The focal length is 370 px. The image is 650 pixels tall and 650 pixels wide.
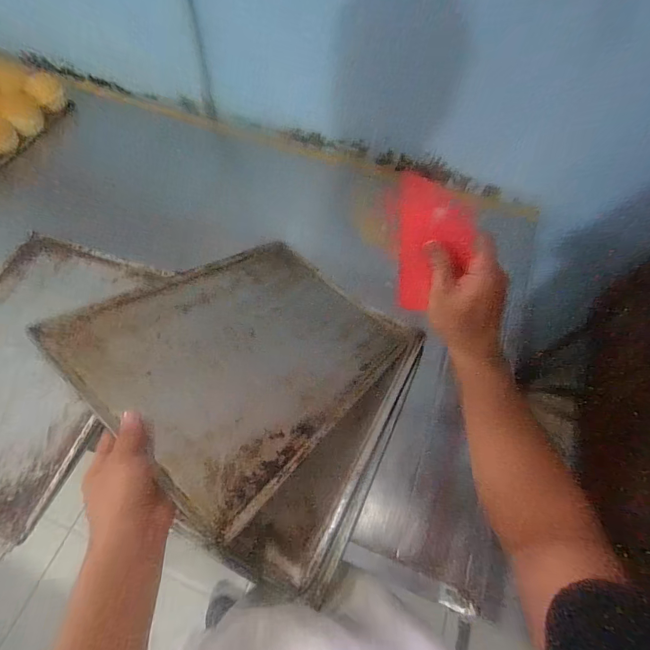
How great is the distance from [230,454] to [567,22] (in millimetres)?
891

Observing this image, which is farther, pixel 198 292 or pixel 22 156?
pixel 22 156

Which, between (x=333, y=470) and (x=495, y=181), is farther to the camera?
(x=495, y=181)

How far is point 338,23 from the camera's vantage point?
0.78m

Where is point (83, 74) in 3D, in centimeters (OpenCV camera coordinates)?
(-68.5, -71.1, 104.4)

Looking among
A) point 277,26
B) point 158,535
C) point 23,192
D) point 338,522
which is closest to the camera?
point 158,535

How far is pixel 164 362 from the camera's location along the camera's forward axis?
1.513ft

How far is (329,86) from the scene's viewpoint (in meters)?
0.86

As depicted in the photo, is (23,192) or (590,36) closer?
(590,36)

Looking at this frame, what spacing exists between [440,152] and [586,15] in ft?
1.04

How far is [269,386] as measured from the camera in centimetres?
49.9

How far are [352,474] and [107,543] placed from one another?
35.1 centimetres

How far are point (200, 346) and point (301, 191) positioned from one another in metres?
0.64

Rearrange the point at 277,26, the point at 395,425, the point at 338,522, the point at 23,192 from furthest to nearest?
the point at 23,192, the point at 277,26, the point at 395,425, the point at 338,522

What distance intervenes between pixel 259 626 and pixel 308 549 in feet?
0.54

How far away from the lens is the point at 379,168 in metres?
0.92

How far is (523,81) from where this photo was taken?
28.44 inches

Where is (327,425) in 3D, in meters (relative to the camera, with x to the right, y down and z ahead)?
(0.003, 0.132, 0.480)

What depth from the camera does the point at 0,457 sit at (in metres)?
0.53

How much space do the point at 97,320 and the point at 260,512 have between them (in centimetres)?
35.4

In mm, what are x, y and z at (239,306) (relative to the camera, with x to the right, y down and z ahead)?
(-135, -29, 581)

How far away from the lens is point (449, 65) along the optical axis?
30.26 inches

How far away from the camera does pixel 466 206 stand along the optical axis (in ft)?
3.01
